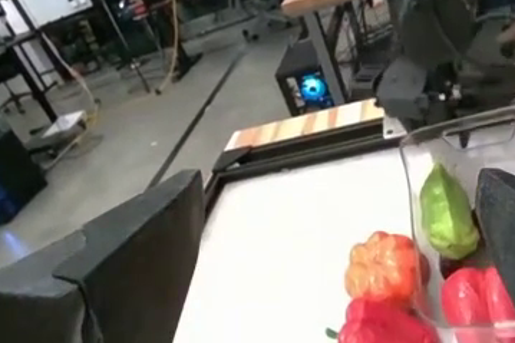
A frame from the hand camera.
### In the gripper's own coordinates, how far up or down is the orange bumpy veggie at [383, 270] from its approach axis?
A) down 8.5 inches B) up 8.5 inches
A

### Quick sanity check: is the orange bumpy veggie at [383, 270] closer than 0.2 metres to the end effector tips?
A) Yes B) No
B

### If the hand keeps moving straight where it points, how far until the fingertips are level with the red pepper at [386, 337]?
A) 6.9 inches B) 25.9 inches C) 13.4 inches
A

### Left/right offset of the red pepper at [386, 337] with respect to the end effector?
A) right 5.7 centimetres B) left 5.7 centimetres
A

